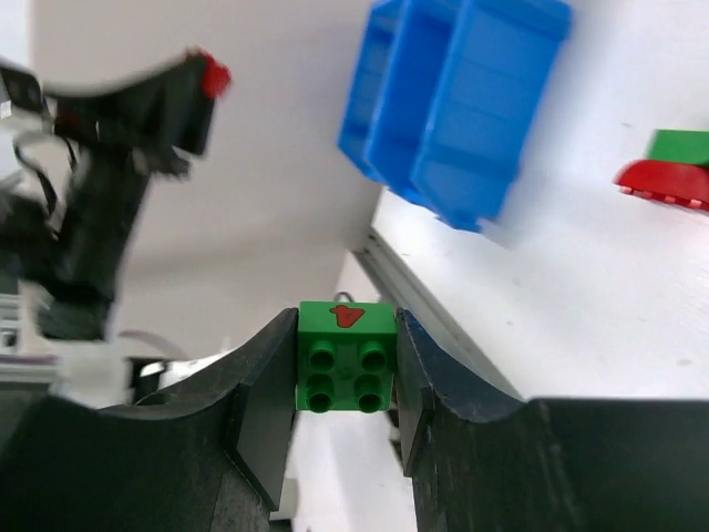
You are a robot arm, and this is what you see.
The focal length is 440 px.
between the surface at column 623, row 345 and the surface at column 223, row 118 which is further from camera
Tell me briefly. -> The surface at column 223, row 118, I'd say.
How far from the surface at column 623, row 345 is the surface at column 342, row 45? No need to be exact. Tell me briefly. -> approx 24 inches
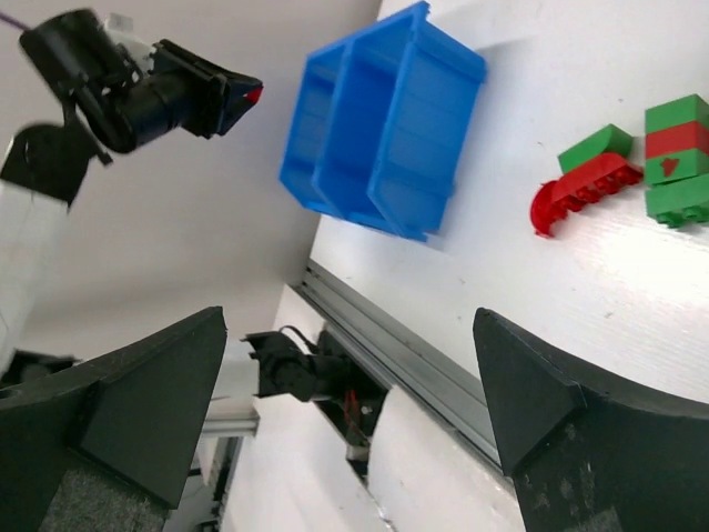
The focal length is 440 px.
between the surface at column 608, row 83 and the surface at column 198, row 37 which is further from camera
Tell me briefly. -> The surface at column 198, row 37, I'd say.
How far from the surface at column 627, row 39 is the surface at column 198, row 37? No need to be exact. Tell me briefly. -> approx 24 inches
